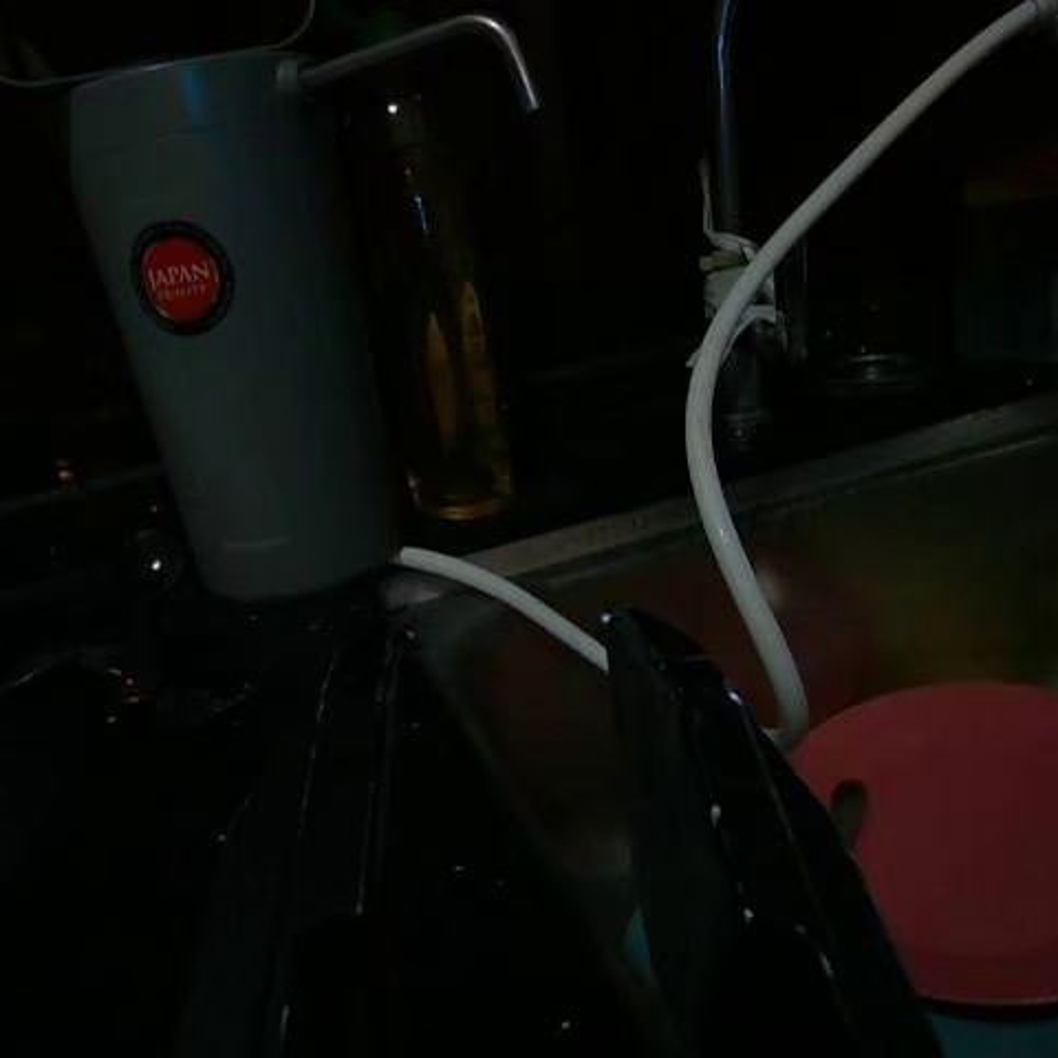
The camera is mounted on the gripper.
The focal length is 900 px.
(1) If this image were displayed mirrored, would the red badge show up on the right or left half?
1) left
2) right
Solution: 2) right
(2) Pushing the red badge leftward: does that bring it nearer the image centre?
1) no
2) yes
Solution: 1) no
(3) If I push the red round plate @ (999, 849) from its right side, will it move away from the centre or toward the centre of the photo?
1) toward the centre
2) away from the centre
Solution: 1) toward the centre
